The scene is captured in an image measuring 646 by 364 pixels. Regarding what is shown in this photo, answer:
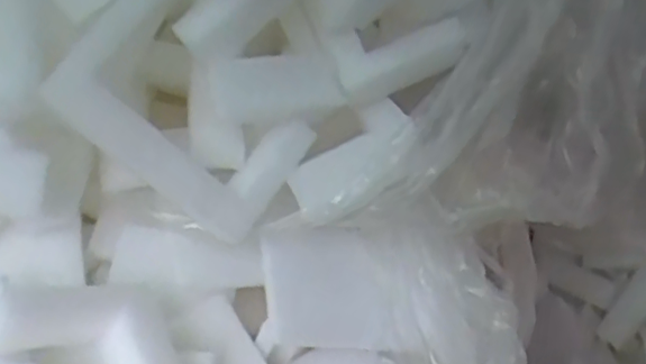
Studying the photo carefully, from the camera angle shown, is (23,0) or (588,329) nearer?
(23,0)

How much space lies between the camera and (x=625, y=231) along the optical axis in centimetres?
85.1

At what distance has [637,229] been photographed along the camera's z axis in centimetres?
85.7

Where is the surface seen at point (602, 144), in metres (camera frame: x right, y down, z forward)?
(0.212, -0.029, 0.493)

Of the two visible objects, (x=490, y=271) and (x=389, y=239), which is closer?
(x=389, y=239)

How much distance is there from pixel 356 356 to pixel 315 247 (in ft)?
0.315

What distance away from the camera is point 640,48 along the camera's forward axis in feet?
1.854

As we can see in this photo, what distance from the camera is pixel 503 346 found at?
511mm

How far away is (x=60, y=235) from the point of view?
1.683 feet

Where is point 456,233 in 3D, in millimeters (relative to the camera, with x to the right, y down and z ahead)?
(111, 42, 537)

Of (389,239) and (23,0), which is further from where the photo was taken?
(389,239)

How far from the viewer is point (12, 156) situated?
0.460 m

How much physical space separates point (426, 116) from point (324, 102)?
0.290ft

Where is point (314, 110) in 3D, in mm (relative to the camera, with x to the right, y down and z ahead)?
(-7, -56, 506)

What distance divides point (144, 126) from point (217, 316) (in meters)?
0.173

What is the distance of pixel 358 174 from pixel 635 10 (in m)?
0.229

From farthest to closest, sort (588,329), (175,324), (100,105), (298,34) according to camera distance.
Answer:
(588,329), (298,34), (175,324), (100,105)

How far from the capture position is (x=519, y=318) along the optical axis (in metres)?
0.588

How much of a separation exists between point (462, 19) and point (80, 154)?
33.7cm

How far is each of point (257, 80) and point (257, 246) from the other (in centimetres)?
13.1

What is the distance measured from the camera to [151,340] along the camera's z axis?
46.3cm

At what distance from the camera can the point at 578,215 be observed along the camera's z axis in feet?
1.768

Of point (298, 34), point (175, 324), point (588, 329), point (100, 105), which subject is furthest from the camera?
point (588, 329)
